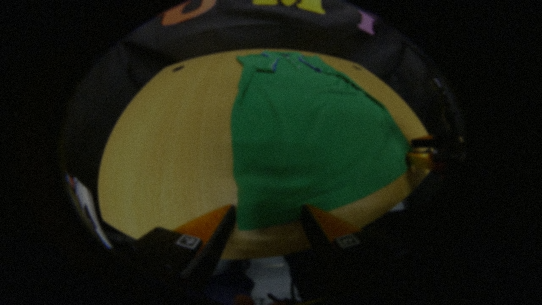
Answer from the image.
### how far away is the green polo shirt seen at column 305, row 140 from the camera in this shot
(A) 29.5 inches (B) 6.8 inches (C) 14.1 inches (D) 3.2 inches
(B) 6.8 inches

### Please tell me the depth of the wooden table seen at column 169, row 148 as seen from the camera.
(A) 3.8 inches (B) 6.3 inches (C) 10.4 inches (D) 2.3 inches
(B) 6.3 inches

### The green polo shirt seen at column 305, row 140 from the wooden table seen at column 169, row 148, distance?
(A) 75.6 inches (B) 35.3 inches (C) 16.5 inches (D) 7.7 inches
(D) 7.7 inches

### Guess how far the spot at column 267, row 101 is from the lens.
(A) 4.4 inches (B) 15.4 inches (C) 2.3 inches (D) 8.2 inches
(D) 8.2 inches

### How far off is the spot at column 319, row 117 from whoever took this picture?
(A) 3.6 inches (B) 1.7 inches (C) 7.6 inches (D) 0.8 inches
(C) 7.6 inches

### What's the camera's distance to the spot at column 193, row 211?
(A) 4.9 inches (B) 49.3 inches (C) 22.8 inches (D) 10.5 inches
(A) 4.9 inches

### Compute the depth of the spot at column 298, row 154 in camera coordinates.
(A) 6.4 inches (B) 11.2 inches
(A) 6.4 inches

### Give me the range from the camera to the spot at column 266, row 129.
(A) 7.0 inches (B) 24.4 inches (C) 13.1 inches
(A) 7.0 inches

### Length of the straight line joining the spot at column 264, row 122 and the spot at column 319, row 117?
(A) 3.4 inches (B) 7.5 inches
(A) 3.4 inches

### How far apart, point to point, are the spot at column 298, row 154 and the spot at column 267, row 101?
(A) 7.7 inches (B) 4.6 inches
(B) 4.6 inches

